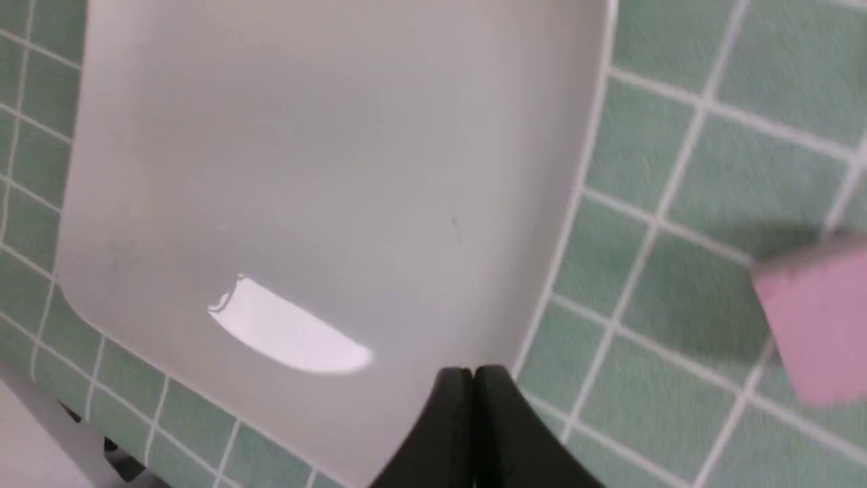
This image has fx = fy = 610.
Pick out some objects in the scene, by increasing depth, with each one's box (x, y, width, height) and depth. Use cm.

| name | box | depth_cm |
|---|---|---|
| pink block | [753, 238, 114, 169] | 18.0 |
| white plastic tray | [58, 0, 556, 486] | 28.4 |

